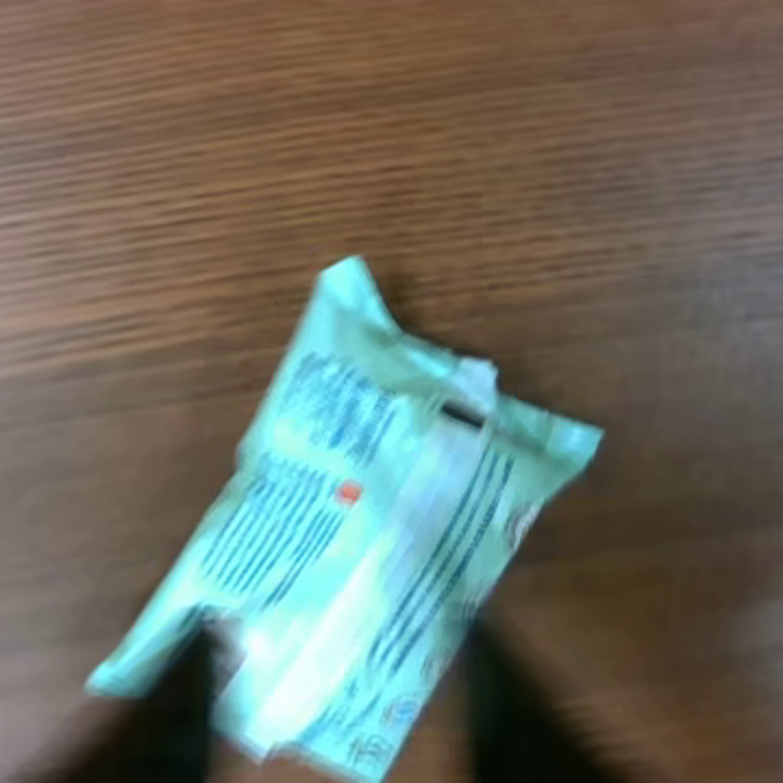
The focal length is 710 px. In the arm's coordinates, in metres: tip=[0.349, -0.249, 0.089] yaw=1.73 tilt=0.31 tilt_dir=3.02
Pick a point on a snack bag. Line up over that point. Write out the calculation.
Snack bag: at (403, 468)
Where the gripper would land: (318, 506)
Offset right in the picture ≈ 0.019 m
Offset up in the picture ≈ 0.008 m
Picture right, in the arm's axes = (cos(yaw), sin(yaw)) = (cos(1.73), sin(1.73)) = (-0.159, 0.987)
Picture up, in the arm's axes = (-sin(yaw), cos(yaw)) = (-0.987, -0.159)
Move = offset right * picture right + offset up * picture up = 0.019 * (-0.159, 0.987) + 0.008 * (-0.987, -0.159) = (-0.011, 0.017) m
Target = tip + move = (0.349, -0.249) + (-0.011, 0.017) = (0.338, -0.232) m
Distance to move = sqrt((-0.011)^2 + 0.017^2) = 0.02025 m
Lined up to begin with (within 0.02 m)? 0.02025 >= 0.02, so no
